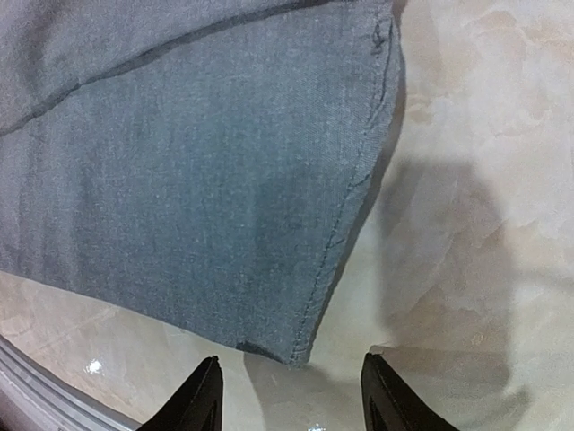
**How far away does the spot at (114, 351) sit from the point where this was shot? Use metres.**
Approx. 0.139 m

**How far away does the spot at (63, 294) sit from the point where this was shot? Use metres.**
Approx. 0.145 m

**How far away does the spot at (266, 131) sit from the point where this was shot? Use metres.**
Approx. 0.096 m

**How far away does the spot at (75, 416) sit from the point where this was shot? Use metres.**
Approx. 0.180 m

**How far away does the spot at (401, 397) sit from the point where this was shot? Use metres.**
Approx. 0.065 m

**How far away does the spot at (515, 153) sit from the point where this was shot? Use metres.**
Approx. 0.075 m

**How much distance separates the camera from the spot at (152, 411)? Use metres.**
Approx. 0.140 m

